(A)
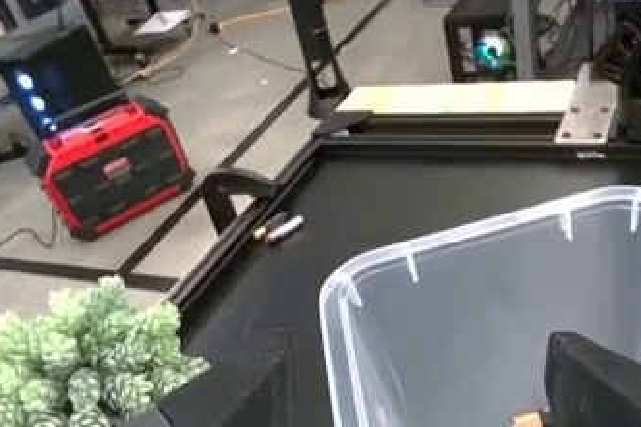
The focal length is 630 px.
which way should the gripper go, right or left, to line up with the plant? Left.
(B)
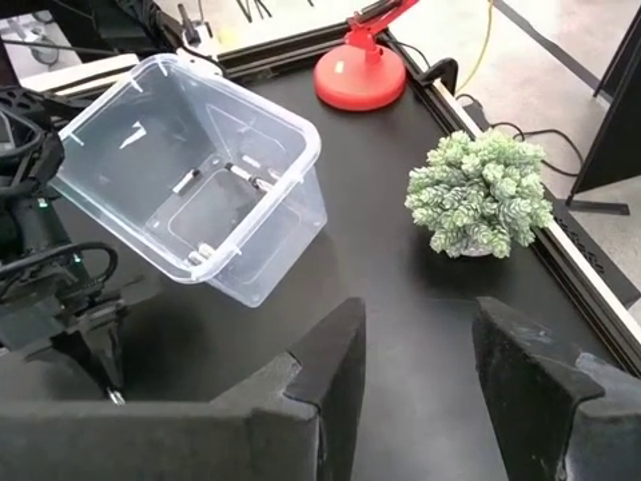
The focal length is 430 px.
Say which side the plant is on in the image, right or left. Right.
